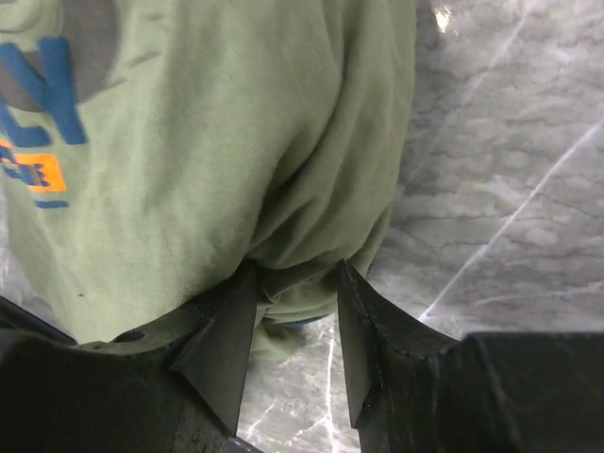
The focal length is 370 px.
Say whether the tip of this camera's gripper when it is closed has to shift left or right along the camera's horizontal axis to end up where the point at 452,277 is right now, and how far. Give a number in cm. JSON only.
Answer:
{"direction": "right", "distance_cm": 6.6}

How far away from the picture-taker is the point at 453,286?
15.9cm

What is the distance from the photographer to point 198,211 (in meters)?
0.113

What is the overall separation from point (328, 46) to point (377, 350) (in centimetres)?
8.0

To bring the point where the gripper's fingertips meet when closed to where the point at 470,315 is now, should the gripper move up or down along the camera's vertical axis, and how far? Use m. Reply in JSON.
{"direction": "down", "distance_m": 0.021}

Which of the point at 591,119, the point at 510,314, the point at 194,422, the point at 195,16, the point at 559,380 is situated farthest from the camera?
the point at 510,314

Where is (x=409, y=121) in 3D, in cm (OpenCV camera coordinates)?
(3.9, -4.1, 14.6)

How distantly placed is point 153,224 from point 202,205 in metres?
0.019

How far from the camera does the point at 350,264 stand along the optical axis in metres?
0.144

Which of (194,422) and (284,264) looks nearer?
(194,422)

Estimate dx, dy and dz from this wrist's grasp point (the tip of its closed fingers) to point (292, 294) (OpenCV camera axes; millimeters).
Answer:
(-2, 11, 7)

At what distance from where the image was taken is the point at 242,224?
11.4 cm

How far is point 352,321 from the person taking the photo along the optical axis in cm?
9.8

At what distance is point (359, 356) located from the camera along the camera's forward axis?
8.5cm

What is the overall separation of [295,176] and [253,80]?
0.106ft

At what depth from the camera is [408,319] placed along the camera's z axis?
8.9 centimetres

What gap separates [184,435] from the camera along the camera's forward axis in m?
0.073

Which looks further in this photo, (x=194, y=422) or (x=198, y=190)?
(x=198, y=190)

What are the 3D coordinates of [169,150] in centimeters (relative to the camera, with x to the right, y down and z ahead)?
(-4.1, -2.2, 10.8)

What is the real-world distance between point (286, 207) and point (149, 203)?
1.66 inches

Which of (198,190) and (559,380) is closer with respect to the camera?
(559,380)

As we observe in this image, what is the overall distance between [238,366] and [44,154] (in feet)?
0.299

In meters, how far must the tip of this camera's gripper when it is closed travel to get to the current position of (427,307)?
0.064

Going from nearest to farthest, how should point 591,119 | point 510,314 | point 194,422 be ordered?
1. point 194,422
2. point 591,119
3. point 510,314

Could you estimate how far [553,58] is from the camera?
120 millimetres

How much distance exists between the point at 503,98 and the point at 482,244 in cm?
5.6

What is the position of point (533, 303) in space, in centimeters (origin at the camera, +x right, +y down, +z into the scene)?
(8.9, 3.1, 14.7)
